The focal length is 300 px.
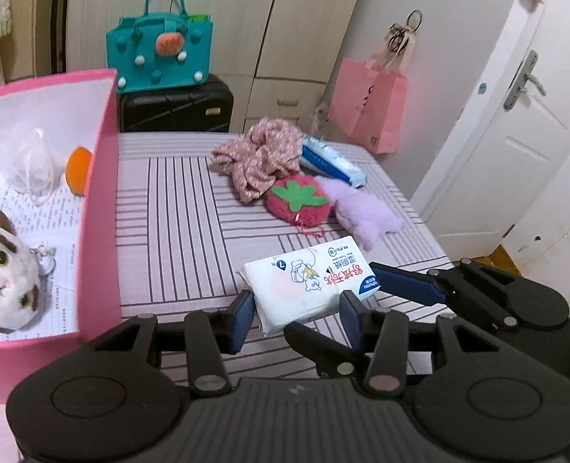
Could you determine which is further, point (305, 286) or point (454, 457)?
point (305, 286)

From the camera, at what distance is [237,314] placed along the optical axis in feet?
0.377

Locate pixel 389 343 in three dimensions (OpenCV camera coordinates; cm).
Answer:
(3.0, 3.3, 7.8)

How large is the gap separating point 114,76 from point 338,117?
923mm

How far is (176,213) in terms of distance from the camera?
0.283 m

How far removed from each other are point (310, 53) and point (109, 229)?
113.4 cm

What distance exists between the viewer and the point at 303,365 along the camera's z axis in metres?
0.211

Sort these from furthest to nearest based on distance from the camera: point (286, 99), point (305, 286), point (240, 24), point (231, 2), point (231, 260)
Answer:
point (286, 99)
point (240, 24)
point (231, 2)
point (231, 260)
point (305, 286)

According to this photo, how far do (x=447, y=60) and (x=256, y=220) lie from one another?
0.772 meters

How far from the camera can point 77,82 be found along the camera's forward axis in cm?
22.8

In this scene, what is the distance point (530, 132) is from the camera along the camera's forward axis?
0.769 m

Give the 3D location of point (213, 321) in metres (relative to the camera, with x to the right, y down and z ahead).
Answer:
(-0.027, 0.034, 0.105)

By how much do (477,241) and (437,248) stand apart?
1212mm

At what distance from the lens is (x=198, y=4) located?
72.6 cm

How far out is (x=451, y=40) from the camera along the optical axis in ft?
2.035

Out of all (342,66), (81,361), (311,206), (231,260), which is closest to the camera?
(81,361)

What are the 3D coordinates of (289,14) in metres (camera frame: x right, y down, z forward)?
(0.010, -0.795, 0.879)

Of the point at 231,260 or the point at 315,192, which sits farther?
the point at 315,192

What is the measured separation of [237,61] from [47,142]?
34.66 inches

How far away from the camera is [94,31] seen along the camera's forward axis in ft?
2.051

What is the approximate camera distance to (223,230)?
28.5 centimetres

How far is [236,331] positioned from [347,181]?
26.8cm

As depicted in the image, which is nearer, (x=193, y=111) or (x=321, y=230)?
(x=321, y=230)
